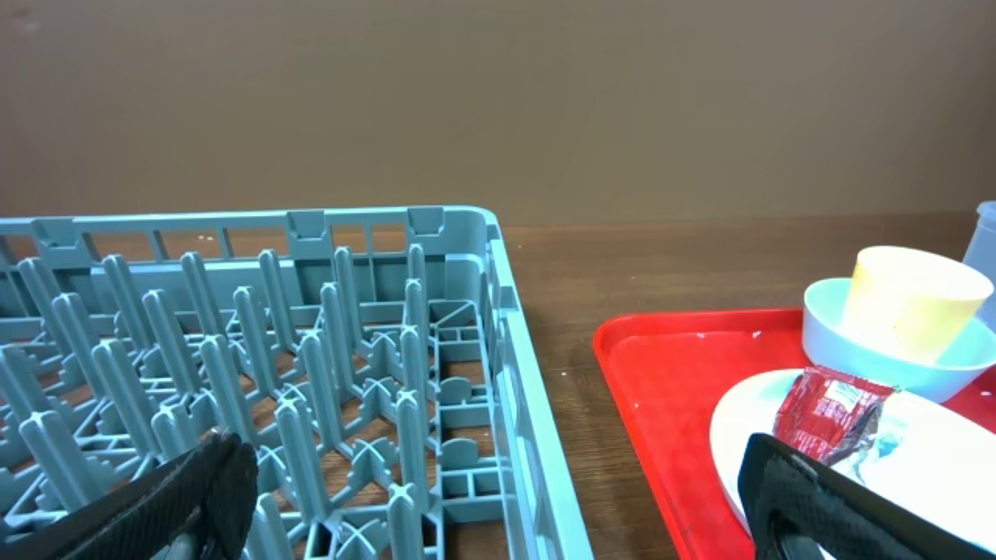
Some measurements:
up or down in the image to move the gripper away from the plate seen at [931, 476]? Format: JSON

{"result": "up"}

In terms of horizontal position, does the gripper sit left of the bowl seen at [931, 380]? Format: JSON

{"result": true}

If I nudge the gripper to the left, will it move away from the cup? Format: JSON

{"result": true}

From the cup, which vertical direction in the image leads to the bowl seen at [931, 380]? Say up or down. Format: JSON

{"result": "down"}

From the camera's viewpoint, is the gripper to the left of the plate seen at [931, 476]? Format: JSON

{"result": true}

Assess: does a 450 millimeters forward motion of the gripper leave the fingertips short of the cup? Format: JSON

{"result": false}

